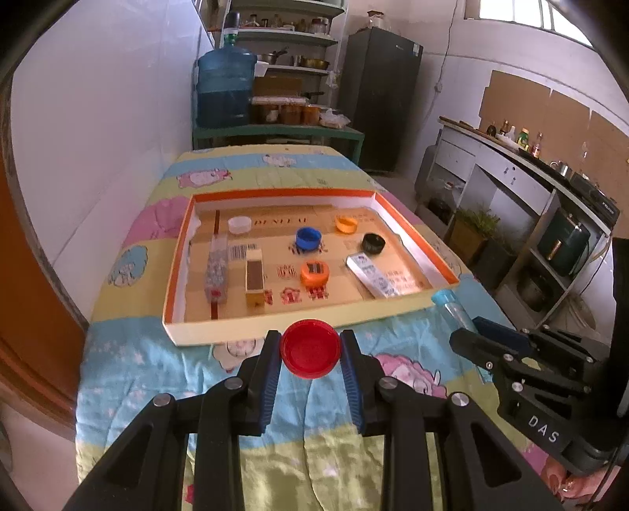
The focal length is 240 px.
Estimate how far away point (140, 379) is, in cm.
14.7
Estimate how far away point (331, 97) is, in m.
1.724
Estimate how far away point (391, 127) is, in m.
1.894
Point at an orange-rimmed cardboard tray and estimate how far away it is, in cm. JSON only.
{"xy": [416, 270], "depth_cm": 29.6}
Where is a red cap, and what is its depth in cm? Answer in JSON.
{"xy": [309, 344], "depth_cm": 12.1}
